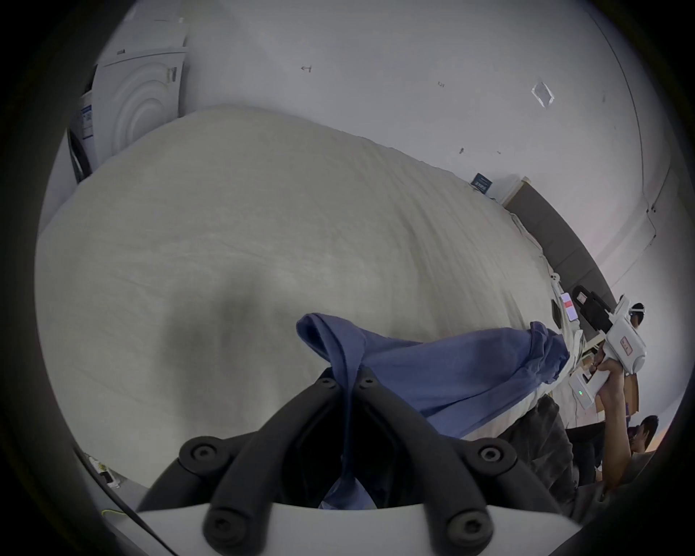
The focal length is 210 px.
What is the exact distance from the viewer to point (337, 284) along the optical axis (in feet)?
0.857

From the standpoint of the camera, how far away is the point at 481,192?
111.1cm

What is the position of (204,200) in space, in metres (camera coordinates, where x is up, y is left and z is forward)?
(0.123, 0.225, 0.257)

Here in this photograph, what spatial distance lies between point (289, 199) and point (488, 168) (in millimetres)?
1441

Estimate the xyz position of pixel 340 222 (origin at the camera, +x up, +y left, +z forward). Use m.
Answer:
(0.094, 0.013, 0.336)

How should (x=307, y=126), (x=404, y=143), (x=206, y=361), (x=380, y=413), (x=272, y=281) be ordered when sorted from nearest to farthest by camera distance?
(x=380, y=413) < (x=206, y=361) < (x=272, y=281) < (x=307, y=126) < (x=404, y=143)

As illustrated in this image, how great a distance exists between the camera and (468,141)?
3.036 feet

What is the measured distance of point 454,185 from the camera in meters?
0.878

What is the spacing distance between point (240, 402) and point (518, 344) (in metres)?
0.404

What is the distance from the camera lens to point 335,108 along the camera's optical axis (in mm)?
780

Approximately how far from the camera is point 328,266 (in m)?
0.273

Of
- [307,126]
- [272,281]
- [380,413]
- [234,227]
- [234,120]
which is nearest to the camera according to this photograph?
[380,413]

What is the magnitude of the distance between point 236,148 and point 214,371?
47.6 cm

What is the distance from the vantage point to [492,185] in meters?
1.170

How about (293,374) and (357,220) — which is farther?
(357,220)

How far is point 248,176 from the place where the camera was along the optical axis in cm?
32.7

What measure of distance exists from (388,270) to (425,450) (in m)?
0.278

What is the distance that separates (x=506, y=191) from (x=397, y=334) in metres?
1.692

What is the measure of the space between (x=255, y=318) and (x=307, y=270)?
0.090 metres

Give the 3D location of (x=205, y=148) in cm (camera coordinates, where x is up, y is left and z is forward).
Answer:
(30.3, 33.4, 34.0)

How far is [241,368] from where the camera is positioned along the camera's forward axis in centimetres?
16.4

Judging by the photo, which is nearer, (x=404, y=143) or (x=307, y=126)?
(x=307, y=126)

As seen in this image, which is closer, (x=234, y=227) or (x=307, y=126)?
(x=234, y=227)
